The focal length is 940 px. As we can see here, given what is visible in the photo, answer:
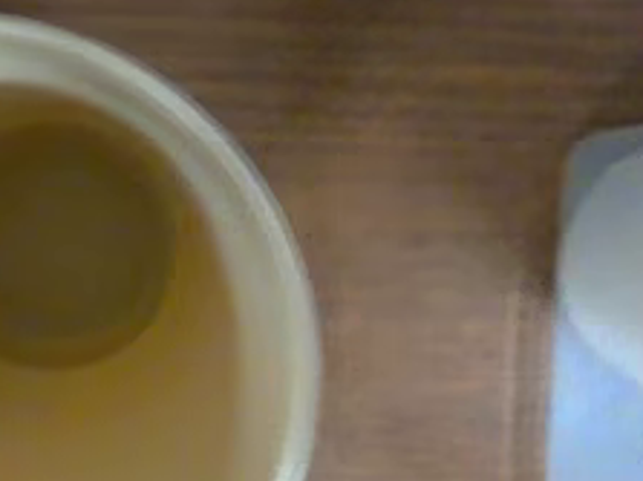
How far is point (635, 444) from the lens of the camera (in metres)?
0.243

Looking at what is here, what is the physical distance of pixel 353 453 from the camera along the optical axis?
298 millimetres

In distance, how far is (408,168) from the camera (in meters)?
0.291

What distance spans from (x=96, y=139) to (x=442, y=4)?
4.18 inches

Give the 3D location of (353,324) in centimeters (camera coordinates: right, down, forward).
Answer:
(0.8, 2.5, 29.3)

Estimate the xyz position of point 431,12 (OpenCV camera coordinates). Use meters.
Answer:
(0.029, -0.065, 0.287)

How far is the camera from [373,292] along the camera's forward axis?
293 mm

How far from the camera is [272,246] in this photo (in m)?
0.119

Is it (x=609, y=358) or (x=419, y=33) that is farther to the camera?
(x=419, y=33)

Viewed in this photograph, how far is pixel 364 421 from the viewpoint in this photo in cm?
29.7

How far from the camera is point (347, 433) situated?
0.297 meters

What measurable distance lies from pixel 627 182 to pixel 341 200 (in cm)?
7.4

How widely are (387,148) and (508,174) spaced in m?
0.036

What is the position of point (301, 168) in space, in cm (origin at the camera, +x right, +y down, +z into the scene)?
(-0.7, -2.1, 28.5)

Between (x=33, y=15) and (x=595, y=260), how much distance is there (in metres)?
0.169

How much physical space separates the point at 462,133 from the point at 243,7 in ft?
0.242

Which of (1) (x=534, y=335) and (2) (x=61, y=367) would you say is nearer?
(2) (x=61, y=367)

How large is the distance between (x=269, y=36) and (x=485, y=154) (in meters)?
0.072

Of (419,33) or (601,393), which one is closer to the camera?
(601,393)

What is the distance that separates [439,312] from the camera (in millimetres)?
297

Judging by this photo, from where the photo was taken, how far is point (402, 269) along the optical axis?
0.294 metres
